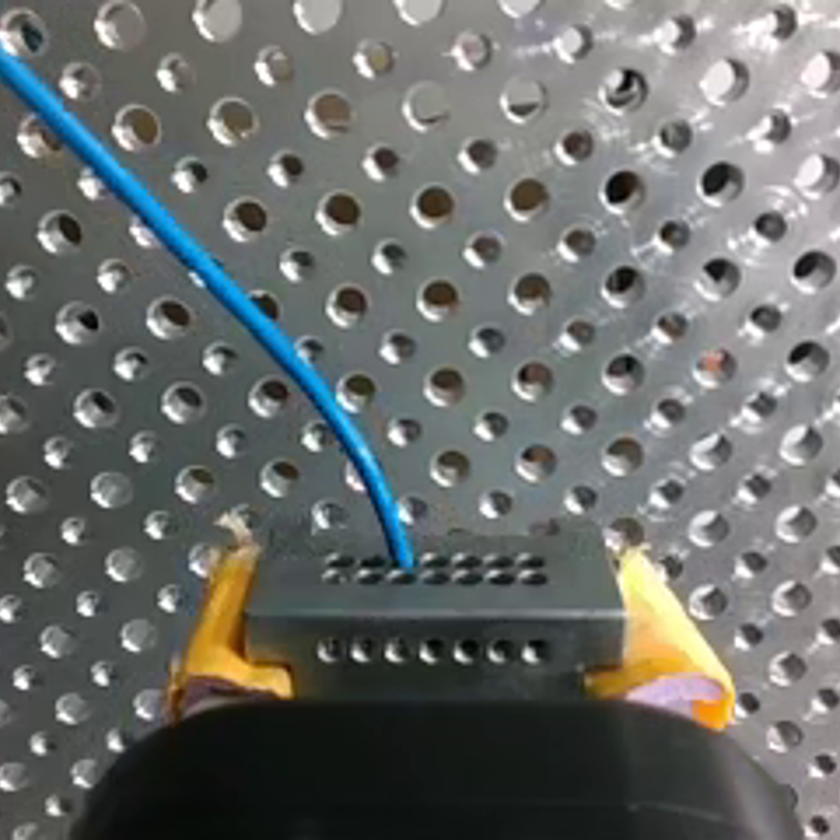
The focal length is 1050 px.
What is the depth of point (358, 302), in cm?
23.5
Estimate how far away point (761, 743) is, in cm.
27.1
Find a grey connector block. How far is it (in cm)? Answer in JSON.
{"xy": [481, 624], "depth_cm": 11.2}
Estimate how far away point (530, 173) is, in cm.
22.0
